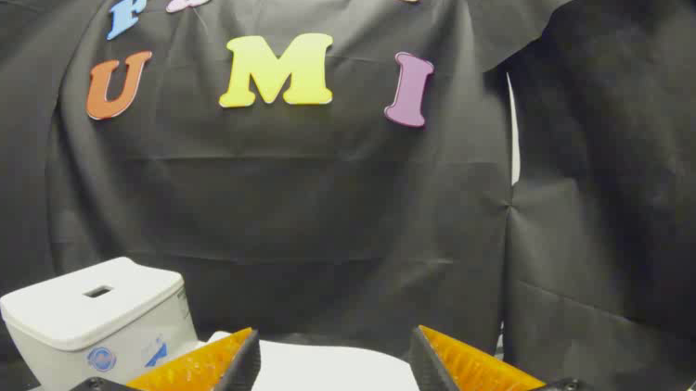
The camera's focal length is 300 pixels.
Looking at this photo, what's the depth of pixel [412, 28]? 102 cm
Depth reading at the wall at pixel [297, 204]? 103 cm
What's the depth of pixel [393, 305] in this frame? 109 cm
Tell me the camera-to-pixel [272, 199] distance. 102 cm
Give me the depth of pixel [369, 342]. 109 cm
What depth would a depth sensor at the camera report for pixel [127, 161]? 95 cm
